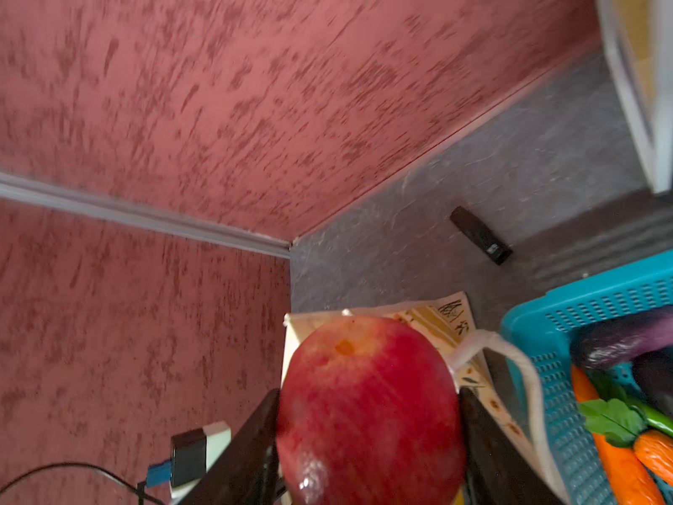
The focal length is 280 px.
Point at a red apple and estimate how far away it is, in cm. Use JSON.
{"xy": [371, 444], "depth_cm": 6.8}
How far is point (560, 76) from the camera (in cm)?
42.7
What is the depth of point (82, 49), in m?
0.334
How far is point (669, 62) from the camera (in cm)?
16.0
